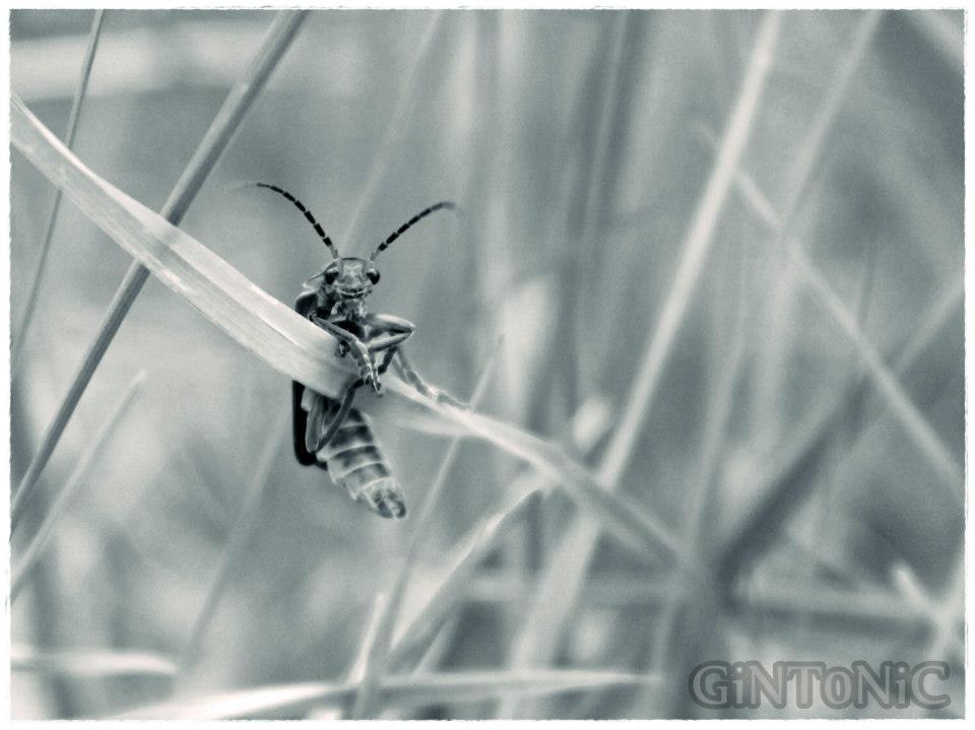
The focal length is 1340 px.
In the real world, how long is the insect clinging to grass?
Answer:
15 millimeters
